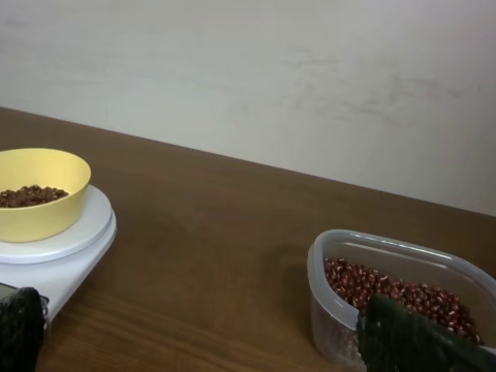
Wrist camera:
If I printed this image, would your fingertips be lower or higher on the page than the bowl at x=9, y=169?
Lower
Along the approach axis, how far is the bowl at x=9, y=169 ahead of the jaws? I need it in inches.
Approx. 10.2 inches
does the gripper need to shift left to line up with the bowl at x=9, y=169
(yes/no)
Yes
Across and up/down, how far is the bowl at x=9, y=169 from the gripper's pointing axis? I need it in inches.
Left 8.4 inches / down 2.5 inches
